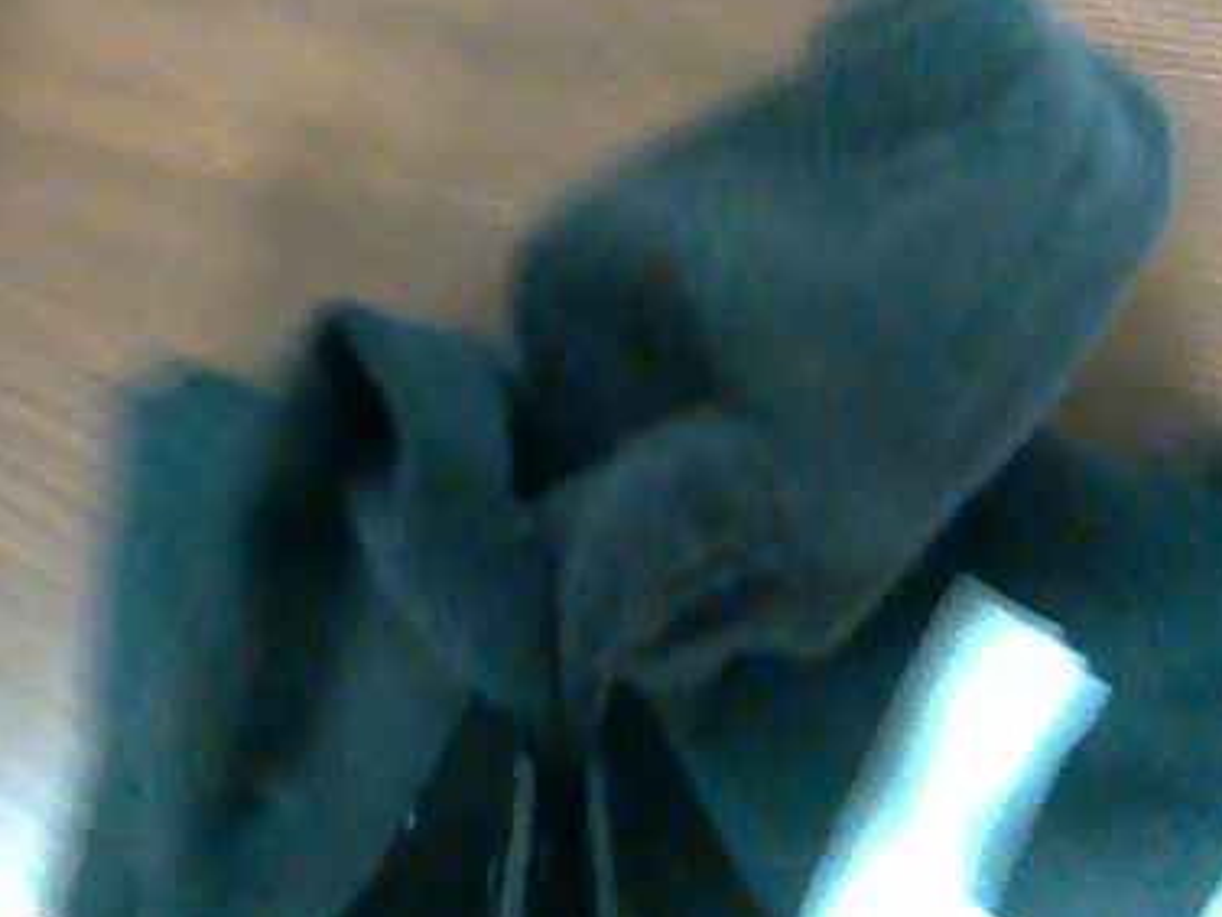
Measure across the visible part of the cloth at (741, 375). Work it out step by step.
Real size ~ 24.2 cm
Edge pixels: (101, 790), (1157, 107)
Size in pixels = sqrt((1157 - 101)**2 + (790 - 107)**2) = 1258 px
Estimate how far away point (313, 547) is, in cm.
20.3
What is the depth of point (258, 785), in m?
0.20
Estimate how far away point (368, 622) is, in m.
0.20
